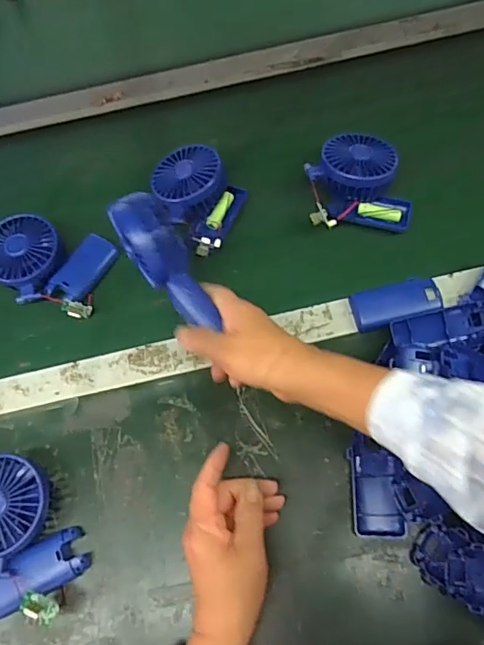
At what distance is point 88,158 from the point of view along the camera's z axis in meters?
0.660

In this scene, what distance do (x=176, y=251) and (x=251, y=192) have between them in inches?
7.94

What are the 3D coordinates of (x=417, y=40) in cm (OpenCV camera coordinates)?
(23.0, -37.0, 63.9)

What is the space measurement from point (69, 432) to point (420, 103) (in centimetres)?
59.2

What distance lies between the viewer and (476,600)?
0.400 meters

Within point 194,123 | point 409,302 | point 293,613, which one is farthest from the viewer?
point 194,123

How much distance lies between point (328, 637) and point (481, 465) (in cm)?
22.5

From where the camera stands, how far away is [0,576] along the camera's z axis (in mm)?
430

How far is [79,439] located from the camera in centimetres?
49.5

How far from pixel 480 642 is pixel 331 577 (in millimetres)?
126

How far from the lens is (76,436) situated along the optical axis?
1.630ft

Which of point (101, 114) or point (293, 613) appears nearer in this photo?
point (293, 613)

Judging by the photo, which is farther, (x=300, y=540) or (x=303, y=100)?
(x=303, y=100)

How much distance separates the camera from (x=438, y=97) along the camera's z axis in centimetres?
63.4

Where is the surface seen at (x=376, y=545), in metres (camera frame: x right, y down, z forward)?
(0.120, 0.200, 0.436)

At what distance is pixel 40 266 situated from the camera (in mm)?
555

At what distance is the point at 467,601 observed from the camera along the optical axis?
1.321ft

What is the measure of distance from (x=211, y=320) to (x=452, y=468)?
21.6 cm

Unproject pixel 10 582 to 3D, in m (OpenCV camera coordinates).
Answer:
(-0.204, 0.229, 0.429)

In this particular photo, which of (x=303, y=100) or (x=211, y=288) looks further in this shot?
(x=303, y=100)

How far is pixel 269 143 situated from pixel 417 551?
1.623 ft

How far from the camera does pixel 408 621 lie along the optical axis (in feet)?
1.354

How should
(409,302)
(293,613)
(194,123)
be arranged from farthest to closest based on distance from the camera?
(194,123)
(409,302)
(293,613)
